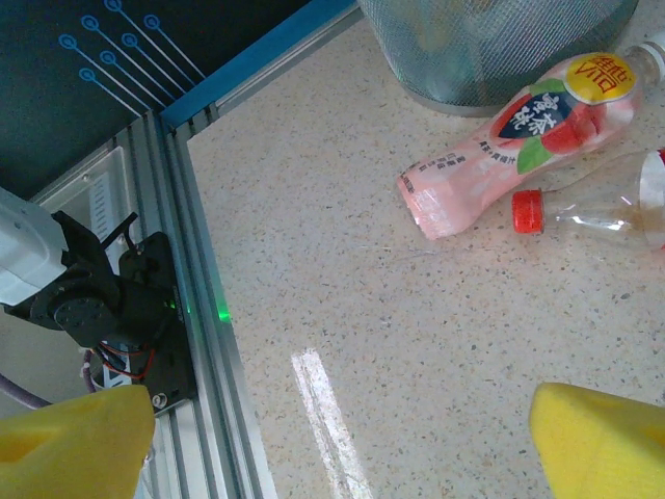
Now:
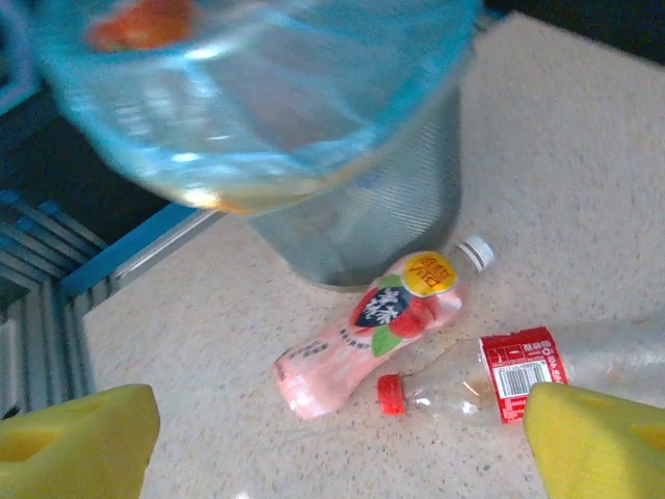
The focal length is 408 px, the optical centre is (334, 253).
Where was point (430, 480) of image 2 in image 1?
[555, 304]
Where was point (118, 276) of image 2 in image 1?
[220, 104]
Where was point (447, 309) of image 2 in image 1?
[613, 122]
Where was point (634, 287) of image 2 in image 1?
out of view
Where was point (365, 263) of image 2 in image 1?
[512, 67]
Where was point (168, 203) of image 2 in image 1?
[269, 30]
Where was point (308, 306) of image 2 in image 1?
[426, 130]
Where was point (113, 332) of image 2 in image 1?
[217, 156]
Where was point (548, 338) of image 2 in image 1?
out of view
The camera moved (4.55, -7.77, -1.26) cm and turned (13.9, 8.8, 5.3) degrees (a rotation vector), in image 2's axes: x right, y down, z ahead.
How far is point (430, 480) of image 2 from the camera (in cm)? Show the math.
In image 1: (555, 304)
Lens distortion: small
Without the rotation = (555, 304) rotated by (-13.9, -8.8, -5.3) degrees = (497, 384)
Disparity in y = 384 - 480 = -96 px
Pixels from centre = 384 - 253 = 131 px
Depth = (focal length · move down - pixels from centre · move ahead) / disparity = (408 · (-7.77) - 131 · (-1.26)) / (-96) = (-3170.16 - (-165.06)) / (-96) = -3005.1 / (-96) = 31.3 cm
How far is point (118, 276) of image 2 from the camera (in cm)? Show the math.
In image 1: (220, 104)
Lens distortion: small
Without the rotation = (220, 104) rotated by (-13.9, -8.8, -5.3) degrees = (148, 218)
Disparity in y = 218 - 276 = -58 px
Pixels from centre = 218 - 253 = -35 px
Depth = (focal length · move down - pixels from centre · move ahead) / disparity = (408 · (-7.77) - (-35) · (-1.26)) / (-58) = (-3170.16 - 44.1) / (-58) = -3214.26 / (-58) = 55.4 cm
